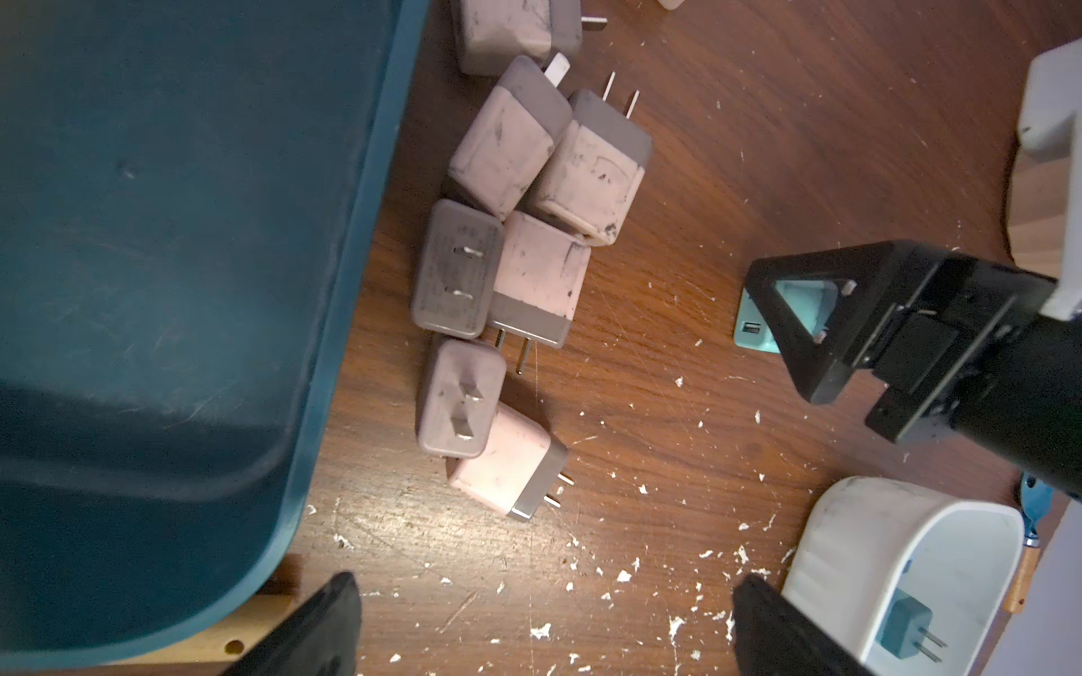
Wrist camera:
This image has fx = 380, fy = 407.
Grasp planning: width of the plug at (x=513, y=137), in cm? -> Approximately 2.8cm
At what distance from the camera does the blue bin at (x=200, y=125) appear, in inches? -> Approximately 5.3in
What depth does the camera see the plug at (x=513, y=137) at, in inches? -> Approximately 5.1in
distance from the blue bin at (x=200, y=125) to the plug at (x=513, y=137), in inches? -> Approximately 4.4in
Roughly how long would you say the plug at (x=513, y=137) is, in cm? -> Approximately 6.5cm
